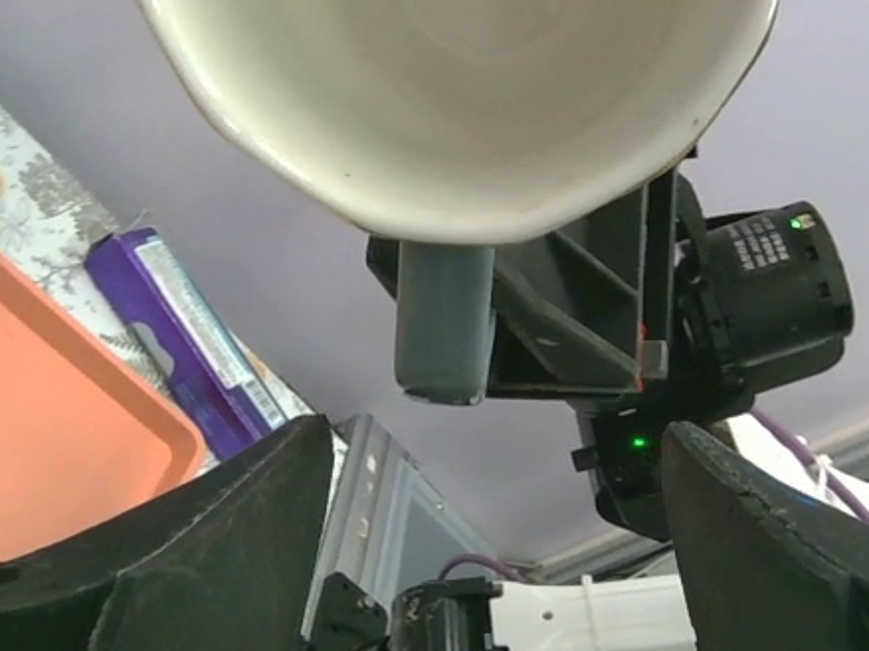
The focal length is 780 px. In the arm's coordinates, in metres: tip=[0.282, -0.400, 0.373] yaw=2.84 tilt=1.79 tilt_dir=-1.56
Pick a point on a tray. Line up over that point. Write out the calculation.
Tray: pixel (26, 436)
Where the gripper would land: left of the picture
Offset right in the picture ~ -0.020 m, after correcting for the viewing angle (in raw pixels, the point is right of the landing spot)
Offset up in the picture ~ 0.233 m
Picture right, in the arm's axes = (cos(yaw), sin(yaw)) = (cos(2.84), sin(2.84)) = (-0.955, 0.297)
Picture up, in the arm's axes = (-sin(yaw), cos(yaw)) = (-0.297, -0.955)
Move = offset right * picture right + offset up * picture up = -0.020 * (-0.955, 0.297) + 0.233 * (-0.297, -0.955) = (-0.050, -0.228) m
Goal = tip + move = (0.282, -0.400) + (-0.050, -0.228) = (0.232, -0.628) m
Distance to move = sqrt((-0.050)**2 + (-0.228)**2) = 0.233 m
Lined up to begin with (within 0.02 m)? 0.233 >= 0.02, so no
